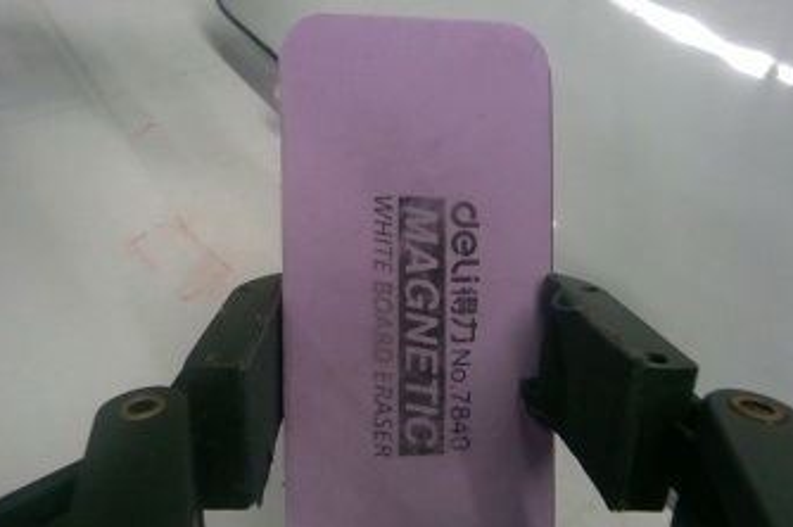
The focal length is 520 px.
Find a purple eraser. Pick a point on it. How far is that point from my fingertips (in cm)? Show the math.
Where the fingertips would meet: at (407, 314), depth ≈ 11.2 cm
Purple eraser: at (414, 96), depth ≈ 8.3 cm
Forward = object depth - fingertip depth = 8.3 - 11.2 = -2.9 cm
Right of the fingertips ≈ -0.1 cm
Down from the fingertips ≈ -3.7 cm
Total distance = √(forward² + right² + down²) = √((-2.9)² + (-0.1)² + (-3.7)²) = 4.7 cm
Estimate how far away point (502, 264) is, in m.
0.09
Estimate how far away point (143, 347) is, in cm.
19.9
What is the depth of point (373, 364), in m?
0.08
